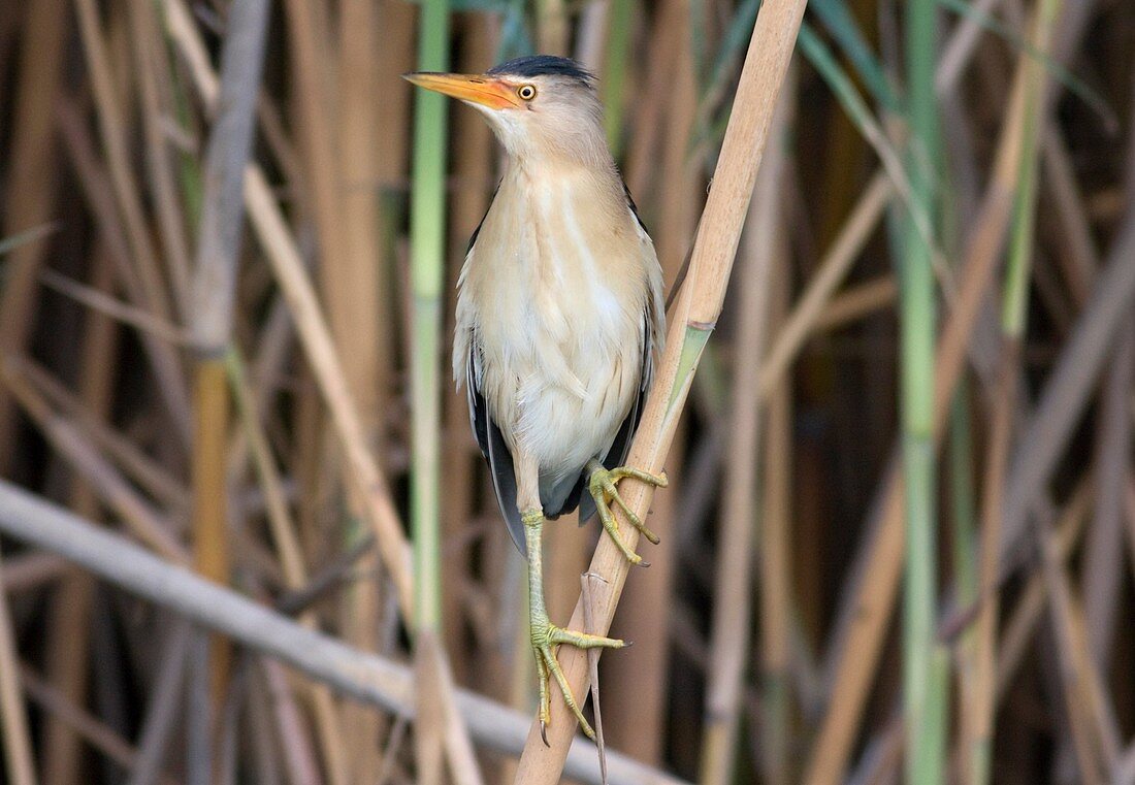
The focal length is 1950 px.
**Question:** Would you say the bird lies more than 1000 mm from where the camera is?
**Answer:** nope

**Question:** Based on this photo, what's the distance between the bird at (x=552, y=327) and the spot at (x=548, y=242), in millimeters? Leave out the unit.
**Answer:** 38

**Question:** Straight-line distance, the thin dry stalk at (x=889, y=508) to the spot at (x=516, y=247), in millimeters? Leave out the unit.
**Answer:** 278

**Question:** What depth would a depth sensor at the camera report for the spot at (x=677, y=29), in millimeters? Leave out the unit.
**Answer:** 942

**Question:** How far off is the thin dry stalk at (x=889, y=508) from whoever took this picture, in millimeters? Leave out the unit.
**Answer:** 1002

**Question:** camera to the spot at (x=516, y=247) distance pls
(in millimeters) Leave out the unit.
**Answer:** 837

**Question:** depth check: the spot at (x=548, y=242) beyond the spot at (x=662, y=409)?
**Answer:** yep

